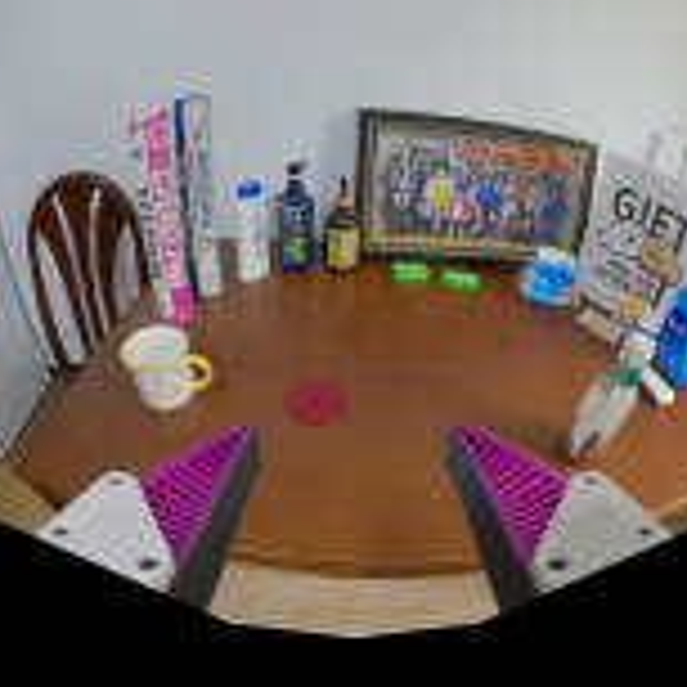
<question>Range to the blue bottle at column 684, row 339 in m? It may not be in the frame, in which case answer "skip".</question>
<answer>0.533 m.</answer>
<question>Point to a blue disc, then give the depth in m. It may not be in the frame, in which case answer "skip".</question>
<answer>skip</answer>
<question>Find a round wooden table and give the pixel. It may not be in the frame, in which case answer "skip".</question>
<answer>column 383, row 455</answer>
